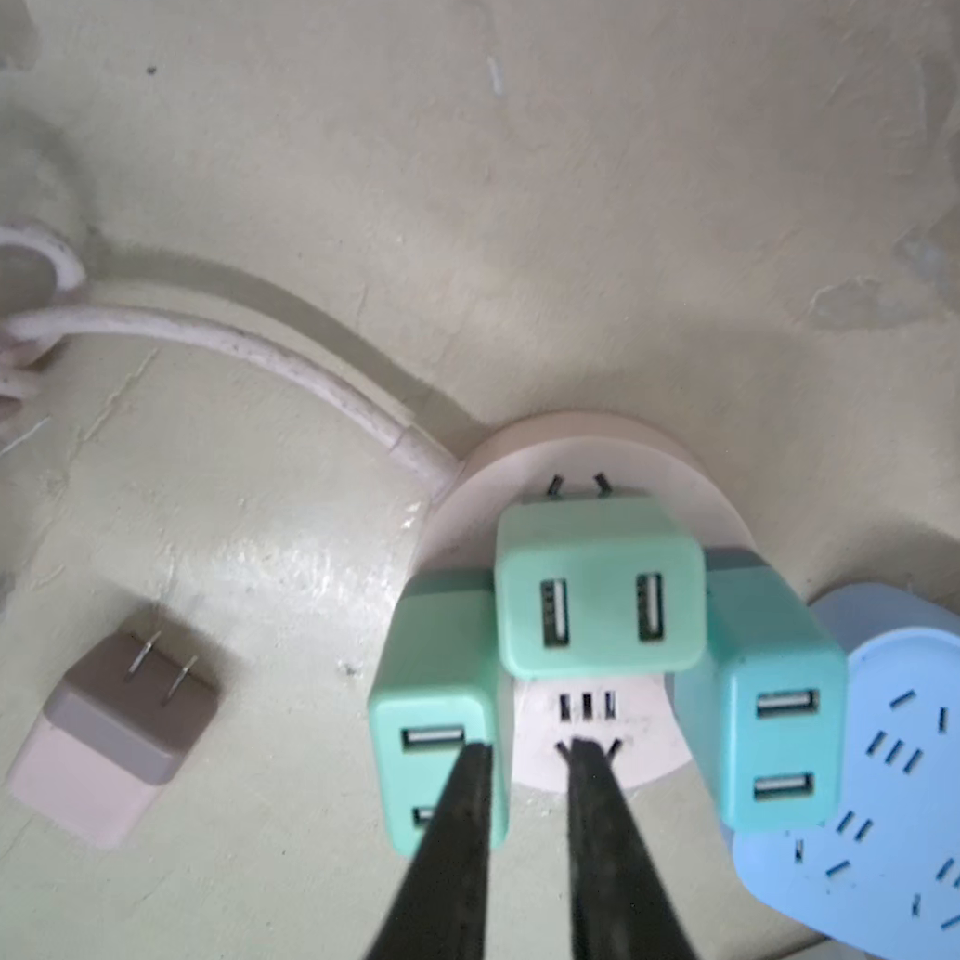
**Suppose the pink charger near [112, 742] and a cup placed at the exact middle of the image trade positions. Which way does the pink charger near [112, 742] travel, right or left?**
right

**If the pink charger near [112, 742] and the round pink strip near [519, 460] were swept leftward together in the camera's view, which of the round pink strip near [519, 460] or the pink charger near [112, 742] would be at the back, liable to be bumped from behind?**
the round pink strip

